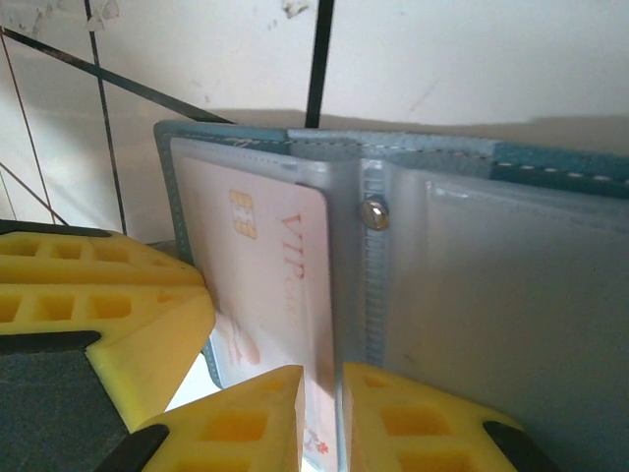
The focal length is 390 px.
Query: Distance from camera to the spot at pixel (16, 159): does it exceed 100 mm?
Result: yes
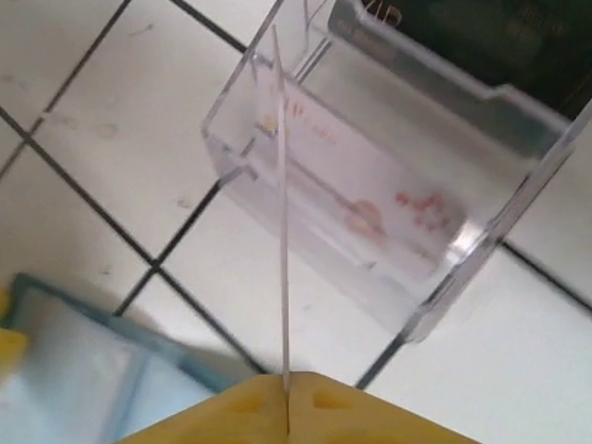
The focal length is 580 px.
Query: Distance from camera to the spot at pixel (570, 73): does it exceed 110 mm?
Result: yes
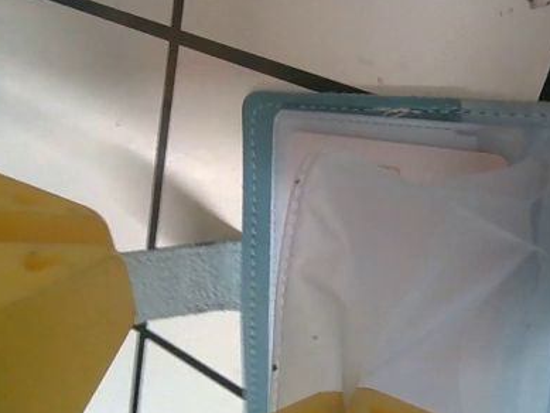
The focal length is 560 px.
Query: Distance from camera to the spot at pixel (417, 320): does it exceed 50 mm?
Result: yes
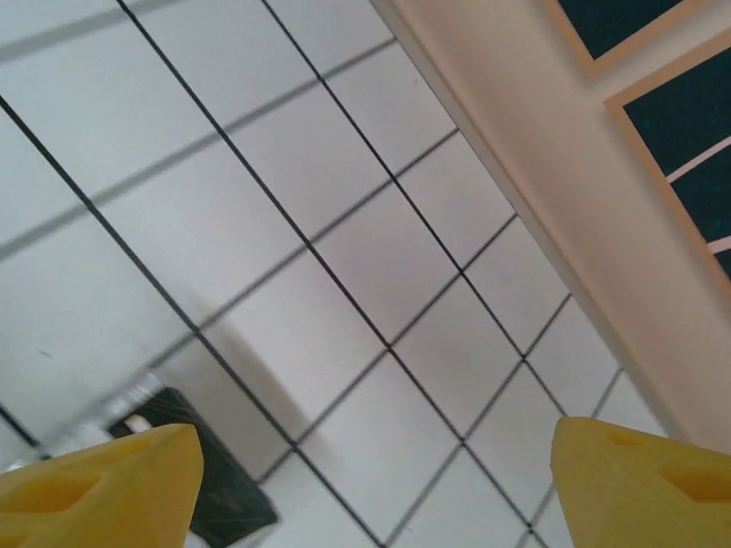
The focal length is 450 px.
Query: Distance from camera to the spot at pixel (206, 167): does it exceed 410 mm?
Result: no
